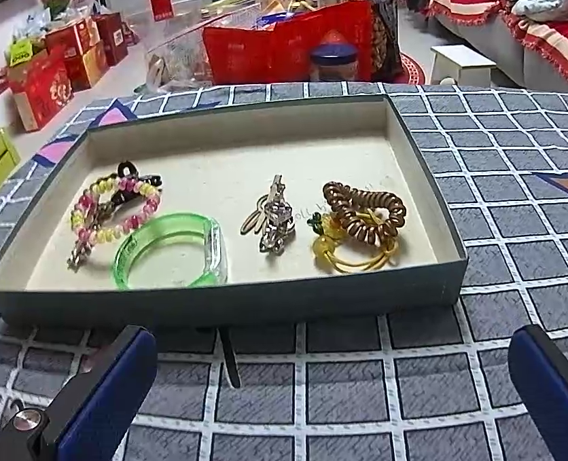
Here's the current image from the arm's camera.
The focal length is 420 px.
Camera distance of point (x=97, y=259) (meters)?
0.273 m from the camera.
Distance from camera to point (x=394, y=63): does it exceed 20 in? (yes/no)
Yes.
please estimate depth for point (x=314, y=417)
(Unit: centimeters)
17.8 cm from the camera.
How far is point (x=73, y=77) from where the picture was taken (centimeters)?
I'd say 224.7 cm.
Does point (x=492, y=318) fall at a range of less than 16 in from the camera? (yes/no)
Yes.
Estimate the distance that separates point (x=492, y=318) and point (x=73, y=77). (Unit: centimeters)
Looks like 268.7 cm.
